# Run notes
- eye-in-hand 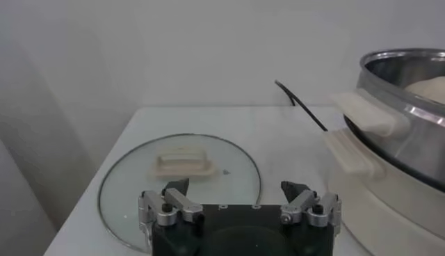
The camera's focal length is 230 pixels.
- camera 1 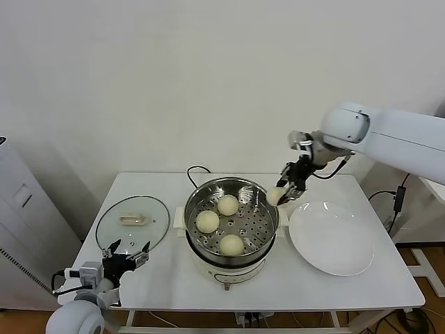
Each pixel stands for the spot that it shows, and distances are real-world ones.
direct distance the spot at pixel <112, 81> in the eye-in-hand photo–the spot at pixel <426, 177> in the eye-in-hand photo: 0.642 m
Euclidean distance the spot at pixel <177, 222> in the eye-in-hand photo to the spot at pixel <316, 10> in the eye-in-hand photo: 0.567 m
